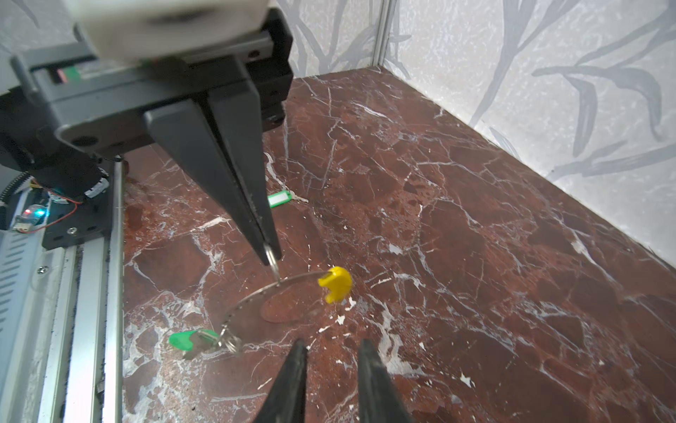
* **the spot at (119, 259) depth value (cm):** 31
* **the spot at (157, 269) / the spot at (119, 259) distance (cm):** 5
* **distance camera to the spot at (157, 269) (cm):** 30
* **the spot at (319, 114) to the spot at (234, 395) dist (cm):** 51
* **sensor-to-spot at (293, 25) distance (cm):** 63
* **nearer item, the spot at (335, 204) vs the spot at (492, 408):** spot at (492, 408)
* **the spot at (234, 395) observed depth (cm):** 23
